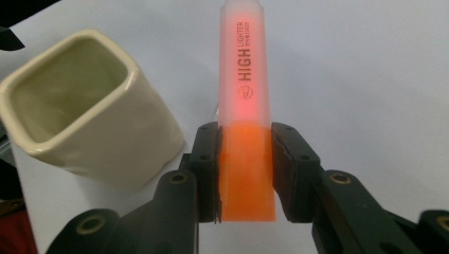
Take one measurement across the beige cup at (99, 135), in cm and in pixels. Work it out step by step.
Real span ≈ 12.2 cm
Edge pixels: (40, 55), (136, 186)
Span in the image = √((136 − 40)² + (186 − 55)²) = 162 px
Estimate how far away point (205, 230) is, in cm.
19.4
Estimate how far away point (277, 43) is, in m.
0.275
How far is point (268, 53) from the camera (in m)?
0.271
